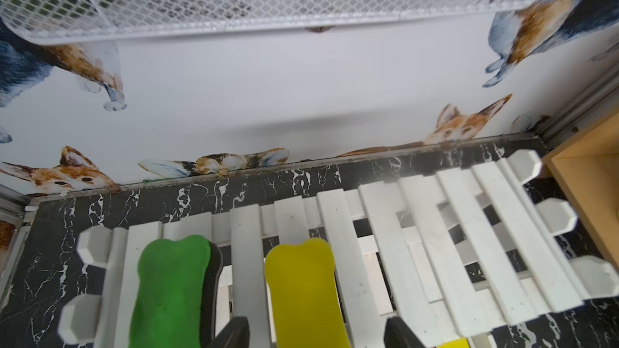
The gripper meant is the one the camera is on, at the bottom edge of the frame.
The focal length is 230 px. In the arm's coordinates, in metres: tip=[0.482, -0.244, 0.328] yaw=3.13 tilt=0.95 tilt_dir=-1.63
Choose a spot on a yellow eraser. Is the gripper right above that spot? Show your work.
Yellow eraser: at (310, 301)
Going straight down, the gripper lands at: (317, 329)
Error right in the picture ≈ -0.003 m
Error up in the picture ≈ 0.011 m
Picture right, in the arm's axes = (cos(yaw), sin(yaw)) = (cos(3.13), sin(3.13)) = (-1.000, 0.012)
Picture up, in the arm's axes = (-sin(yaw), cos(yaw)) = (-0.012, -1.000)
Move = error right × picture right + error up × picture up = -0.003 × (-1.000, 0.012) + 0.011 × (-0.012, -1.000) = (0.003, -0.011) m
Target = tip + move = (0.482, -0.244) + (0.003, -0.011) = (0.485, -0.255) m
Length of the move = √(0.003² + (-0.011)²) = 0.011 m
Lined up (within 0.02 m)? 0.011 < 0.02, so yes
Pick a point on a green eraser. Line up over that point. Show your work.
Green eraser: at (165, 318)
Going straight down, the gripper lands at: (317, 329)
Error right in the picture ≈ -0.072 m
Error up in the picture ≈ 0.004 m
Picture right, in the arm's axes = (cos(yaw), sin(yaw)) = (cos(3.13), sin(3.13)) = (-1.000, 0.012)
Picture up, in the arm's axes = (-sin(yaw), cos(yaw)) = (-0.012, -1.000)
Move = error right × picture right + error up × picture up = -0.072 × (-1.000, 0.012) + 0.004 × (-0.012, -1.000) = (0.072, -0.005) m
Target = tip + move = (0.482, -0.244) + (0.072, -0.005) = (0.554, -0.249) m
Length of the move = √(0.072² + (-0.005)²) = 0.072 m
Lined up before moving (within 0.02 m)? 0.072 ≥ 0.02, so no
